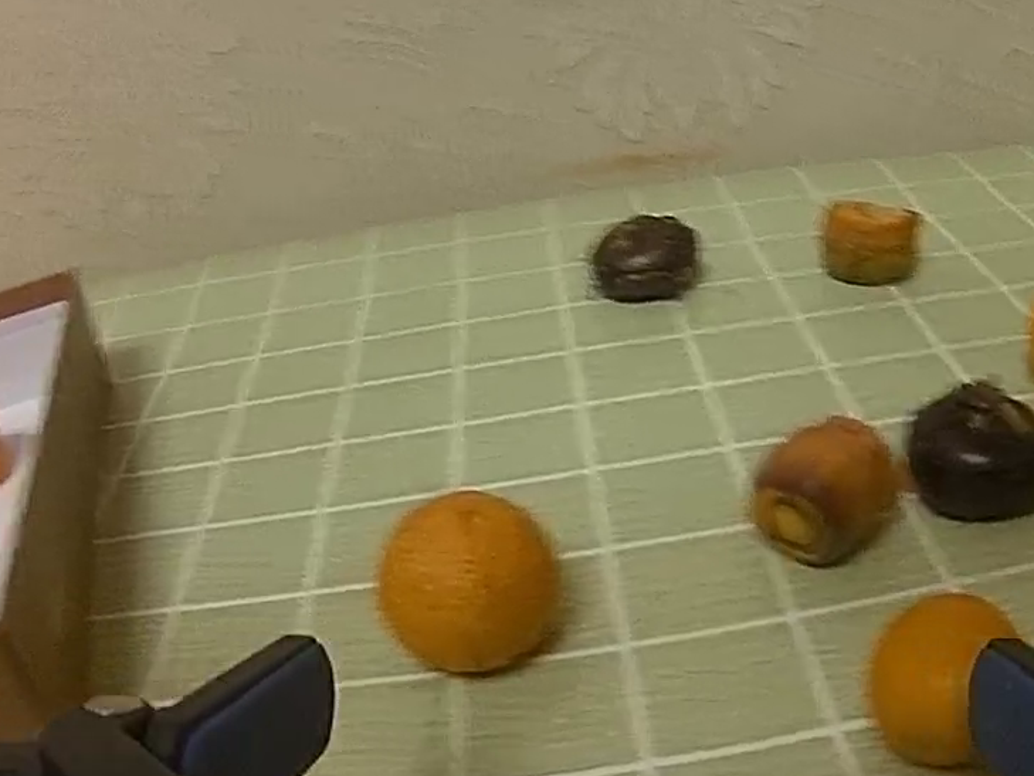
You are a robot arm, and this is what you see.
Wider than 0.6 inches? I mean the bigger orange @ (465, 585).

yep

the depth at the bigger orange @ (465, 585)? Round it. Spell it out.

eight inches

